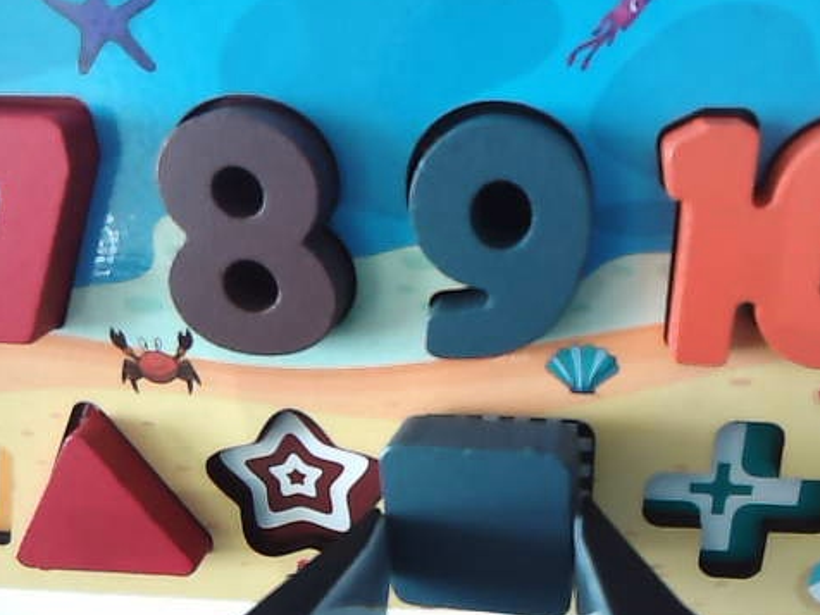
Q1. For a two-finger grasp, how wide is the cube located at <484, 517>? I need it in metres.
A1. ~0.030 meters

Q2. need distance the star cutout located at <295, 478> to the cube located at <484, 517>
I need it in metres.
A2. ~0.052 meters

